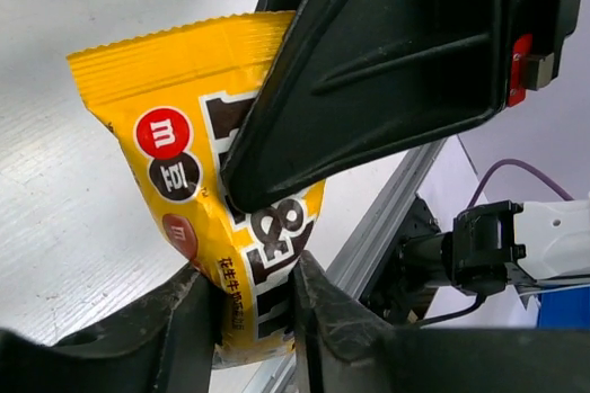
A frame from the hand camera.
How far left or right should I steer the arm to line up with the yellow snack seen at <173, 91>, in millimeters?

Left 17 millimeters

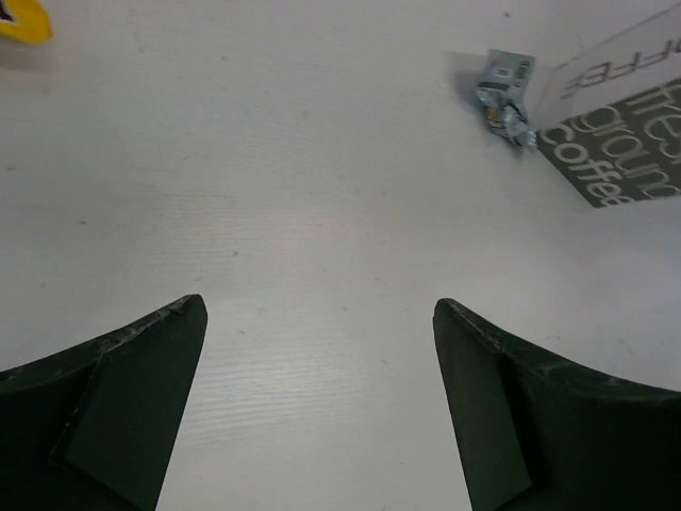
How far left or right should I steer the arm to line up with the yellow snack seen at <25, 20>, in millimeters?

Left 161 millimeters

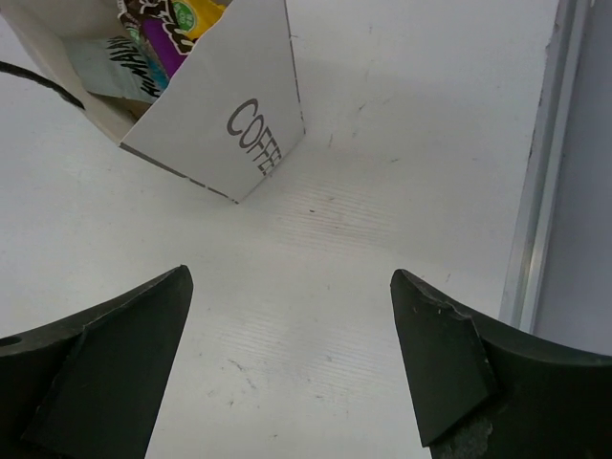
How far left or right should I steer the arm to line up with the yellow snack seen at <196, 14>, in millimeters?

Left 57 millimeters

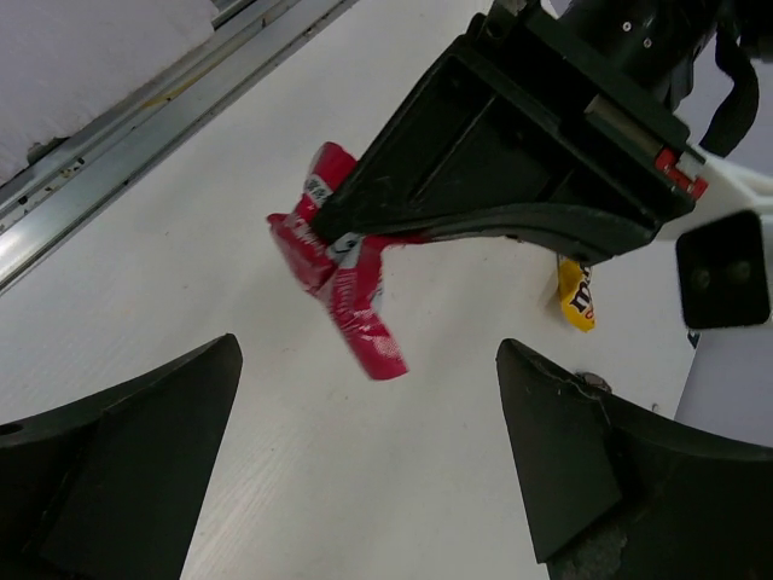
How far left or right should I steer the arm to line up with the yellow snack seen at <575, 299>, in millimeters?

Right 213 millimeters

